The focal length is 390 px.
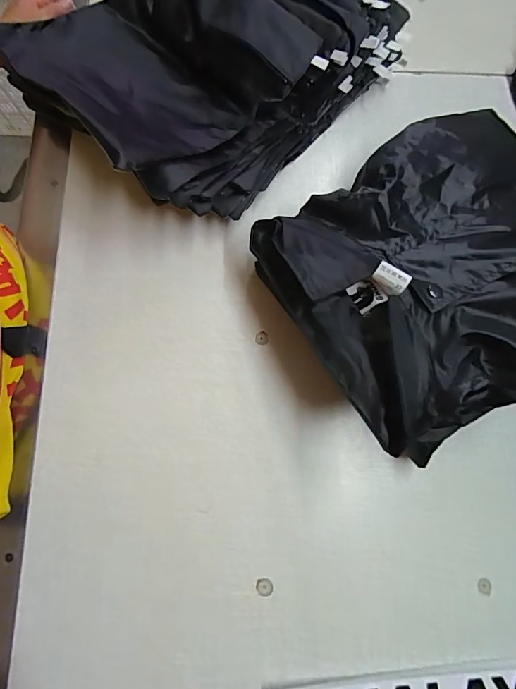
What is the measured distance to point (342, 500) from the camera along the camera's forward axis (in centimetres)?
45.1

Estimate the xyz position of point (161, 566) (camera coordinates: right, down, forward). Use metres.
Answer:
(-0.101, 0.214, 0.431)

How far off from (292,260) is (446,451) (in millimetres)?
275

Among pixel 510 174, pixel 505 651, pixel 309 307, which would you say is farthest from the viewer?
pixel 505 651

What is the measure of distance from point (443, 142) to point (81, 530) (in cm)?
54.6

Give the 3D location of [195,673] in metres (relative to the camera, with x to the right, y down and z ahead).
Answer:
(-0.063, 0.300, 0.425)

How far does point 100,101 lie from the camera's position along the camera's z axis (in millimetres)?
369

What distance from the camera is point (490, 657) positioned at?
17.79 inches

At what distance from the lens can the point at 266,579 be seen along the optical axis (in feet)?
1.44

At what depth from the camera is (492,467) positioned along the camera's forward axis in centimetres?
47.8

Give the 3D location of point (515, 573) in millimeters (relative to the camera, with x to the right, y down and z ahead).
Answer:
(259, 224, 471)

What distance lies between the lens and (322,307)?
369mm

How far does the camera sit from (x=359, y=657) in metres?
0.44

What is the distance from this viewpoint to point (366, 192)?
1.257ft

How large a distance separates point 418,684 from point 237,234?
1.558 ft

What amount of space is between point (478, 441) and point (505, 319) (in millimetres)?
163

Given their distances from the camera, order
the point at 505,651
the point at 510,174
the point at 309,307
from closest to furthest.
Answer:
the point at 309,307, the point at 510,174, the point at 505,651

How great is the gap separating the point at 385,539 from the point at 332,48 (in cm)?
53.5

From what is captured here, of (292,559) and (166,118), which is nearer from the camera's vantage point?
(166,118)

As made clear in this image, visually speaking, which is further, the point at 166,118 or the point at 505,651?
the point at 505,651

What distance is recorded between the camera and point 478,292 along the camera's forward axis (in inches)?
14.98

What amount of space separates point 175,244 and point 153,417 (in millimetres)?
196
